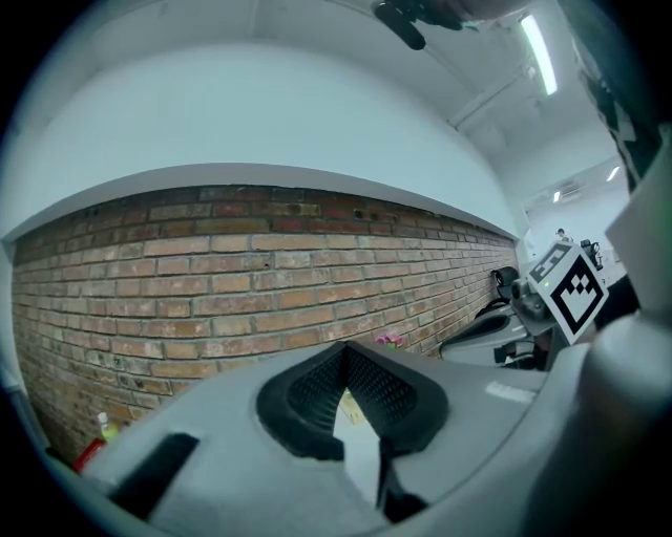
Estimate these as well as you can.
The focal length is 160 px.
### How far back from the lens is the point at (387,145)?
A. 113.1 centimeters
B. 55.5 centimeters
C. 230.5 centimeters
B

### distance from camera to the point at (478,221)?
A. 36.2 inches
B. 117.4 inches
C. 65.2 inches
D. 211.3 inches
A

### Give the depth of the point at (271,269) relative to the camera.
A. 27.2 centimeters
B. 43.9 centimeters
B

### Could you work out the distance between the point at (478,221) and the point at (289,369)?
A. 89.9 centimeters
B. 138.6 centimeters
B

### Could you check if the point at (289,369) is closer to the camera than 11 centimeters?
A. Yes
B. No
A

